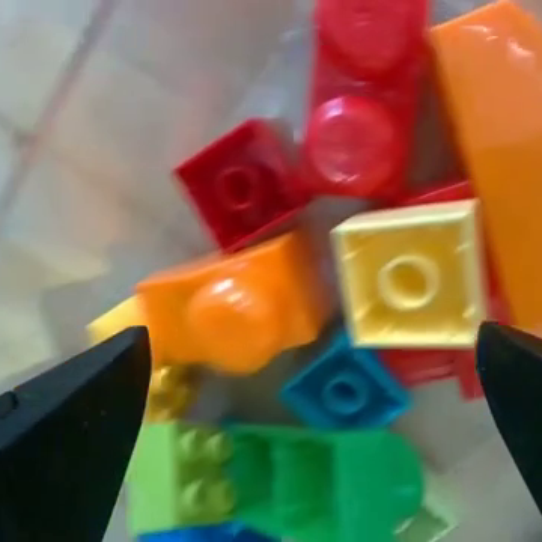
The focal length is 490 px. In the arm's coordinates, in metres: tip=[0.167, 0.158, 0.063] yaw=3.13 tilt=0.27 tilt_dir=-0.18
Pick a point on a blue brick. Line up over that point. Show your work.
Blue brick: pixel (344, 393)
Going straight down, the gripper lands at: (342, 316)
Offset right in the image ≈ -0.002 m
Offset up in the image ≈ -0.039 m
Image right, in the arm's axes = (cos(yaw), sin(yaw)) = (cos(3.13), sin(3.13)) = (-1.000, 0.012)
Image up, in the arm's axes = (-sin(yaw), cos(yaw)) = (-0.012, -1.000)
Move = offset right × image right + offset up × image up = -0.002 × (-1.000, 0.012) + (-0.039) × (-0.012, -1.000) = (0.002, 0.039) m
Goal = tip + move = (0.167, 0.158) + (0.002, 0.039) = (0.169, 0.197) m
Length of the move = √(0.002² + 0.039²) = 0.039 m
Lined up before moving (within 0.02 m)? 0.039 ≥ 0.02, so no
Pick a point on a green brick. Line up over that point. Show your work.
Green brick: pixel (179, 484)
Going straight down, the gripper lands at: (342, 316)
Offset right in the image ≈ -0.046 m
Offset up in the image ≈ -0.060 m
Image right, in the arm's axes = (cos(yaw), sin(yaw)) = (cos(3.13), sin(3.13)) = (-1.000, 0.012)
Image up, in the arm's axes = (-sin(yaw), cos(yaw)) = (-0.012, -1.000)
Move = offset right × image right + offset up × image up = -0.046 × (-1.000, 0.012) + (-0.060) × (-0.012, -1.000) = (0.047, 0.059) m
Goal = tip + move = (0.167, 0.158) + (0.047, 0.059) = (0.214, 0.217) m
Length of the move = √(0.047² + 0.059²) = 0.075 m
Lined up before moving (within 0.02 m)? 0.075 ≥ 0.02, so no
